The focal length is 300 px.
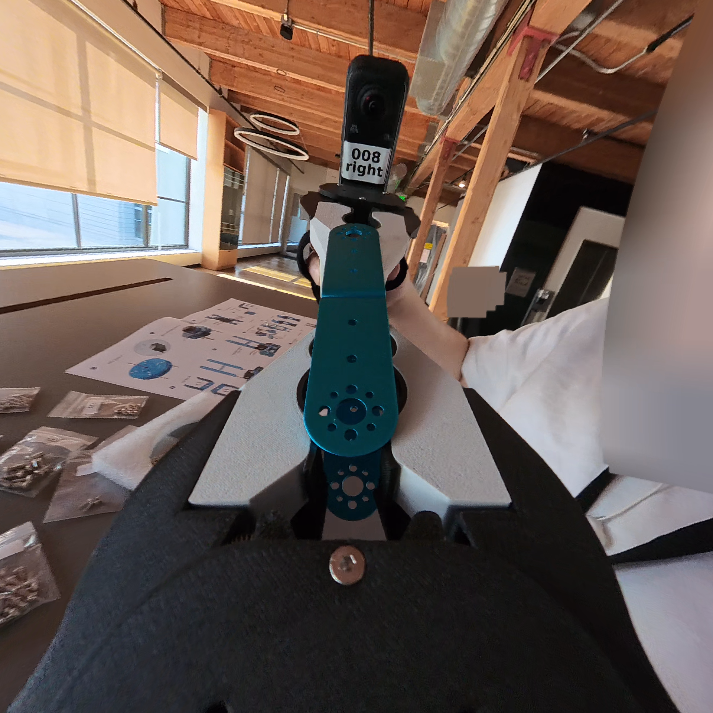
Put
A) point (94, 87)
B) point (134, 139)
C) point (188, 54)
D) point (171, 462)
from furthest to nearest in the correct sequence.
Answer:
1. point (188, 54)
2. point (134, 139)
3. point (94, 87)
4. point (171, 462)

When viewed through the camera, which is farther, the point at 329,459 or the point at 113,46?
the point at 113,46

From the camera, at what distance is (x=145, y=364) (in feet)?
1.209

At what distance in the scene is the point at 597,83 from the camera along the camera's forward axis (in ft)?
9.740

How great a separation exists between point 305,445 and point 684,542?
0.234m

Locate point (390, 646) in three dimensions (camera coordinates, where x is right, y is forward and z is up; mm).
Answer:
(5, 42, -40)

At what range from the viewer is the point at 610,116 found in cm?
311.0

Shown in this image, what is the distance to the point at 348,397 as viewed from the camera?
3.17 inches

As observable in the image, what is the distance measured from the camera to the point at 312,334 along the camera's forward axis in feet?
0.413

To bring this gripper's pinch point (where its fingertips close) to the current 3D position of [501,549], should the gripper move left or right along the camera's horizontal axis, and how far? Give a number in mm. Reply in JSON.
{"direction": "right", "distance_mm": 27}

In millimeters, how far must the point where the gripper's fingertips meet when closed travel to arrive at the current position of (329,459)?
84

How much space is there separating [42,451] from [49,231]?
4.861 metres

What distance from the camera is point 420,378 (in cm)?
9.9

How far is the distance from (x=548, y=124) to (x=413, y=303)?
5531 millimetres

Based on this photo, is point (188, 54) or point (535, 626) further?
point (188, 54)

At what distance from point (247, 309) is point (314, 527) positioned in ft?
2.031

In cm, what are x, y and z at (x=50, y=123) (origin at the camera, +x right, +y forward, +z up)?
(-305.4, 298.4, 232.8)

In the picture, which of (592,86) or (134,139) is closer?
(592,86)

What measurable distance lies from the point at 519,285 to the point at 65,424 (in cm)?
556.5

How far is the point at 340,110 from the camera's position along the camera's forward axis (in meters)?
4.921

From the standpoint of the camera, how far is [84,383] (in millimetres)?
311

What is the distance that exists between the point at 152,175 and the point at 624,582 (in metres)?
6.032

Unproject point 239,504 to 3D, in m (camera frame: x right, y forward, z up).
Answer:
(-0.025, 0.064, -0.031)

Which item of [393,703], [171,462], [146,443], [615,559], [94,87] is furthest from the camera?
[94,87]

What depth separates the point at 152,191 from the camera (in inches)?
178.04

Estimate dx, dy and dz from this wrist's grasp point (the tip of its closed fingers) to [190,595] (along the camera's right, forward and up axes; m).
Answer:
(-0.025, -0.106, -0.052)

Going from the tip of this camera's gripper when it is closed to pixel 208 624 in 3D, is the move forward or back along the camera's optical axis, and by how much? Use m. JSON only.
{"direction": "back", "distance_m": 0.109}
